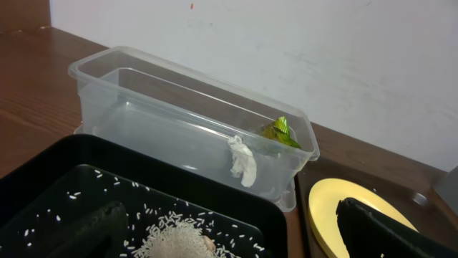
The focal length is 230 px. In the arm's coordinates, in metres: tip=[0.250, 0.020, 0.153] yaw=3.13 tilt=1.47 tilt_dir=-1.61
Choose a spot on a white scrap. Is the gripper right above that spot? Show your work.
White scrap: at (243, 159)
Going straight down, the gripper lands: below the image
Error right in the image: about 0.050 m
Error up in the image: about 0.164 m
Image right, in the arm's axes = (cos(yaw), sin(yaw)) = (cos(3.13), sin(3.13)) = (-1.000, 0.012)
Image up, in the arm's axes = (-sin(yaw), cos(yaw)) = (-0.012, -1.000)
Move = error right * image right + error up * image up = 0.050 * (-1.000, 0.012) + 0.164 * (-0.012, -1.000) = (-0.052, -0.163) m
Target = tip + move = (0.250, 0.020) + (-0.052, -0.163) = (0.198, -0.143) m
Length of the move = sqrt((-0.052)^2 + (-0.163)^2) = 0.171 m
Lined up (within 0.02 m)? 0.171 >= 0.02, so no
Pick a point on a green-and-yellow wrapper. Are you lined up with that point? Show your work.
Green-and-yellow wrapper: at (280, 132)
Going straight down, the gripper lands: below the image
Error right in the image: about 0.078 m
Error up in the image: about 0.166 m
Image right, in the arm's axes = (cos(yaw), sin(yaw)) = (cos(3.13), sin(3.13)) = (-1.000, 0.012)
Image up, in the arm's axes = (-sin(yaw), cos(yaw)) = (-0.012, -1.000)
Move = error right * image right + error up * image up = 0.078 * (-1.000, 0.012) + 0.166 * (-0.012, -1.000) = (-0.080, -0.165) m
Target = tip + move = (0.250, 0.020) + (-0.080, -0.165) = (0.170, -0.145) m
Length of the move = sqrt((-0.080)^2 + (-0.165)^2) = 0.183 m
Lined up (within 0.02 m)? 0.183 >= 0.02, so no
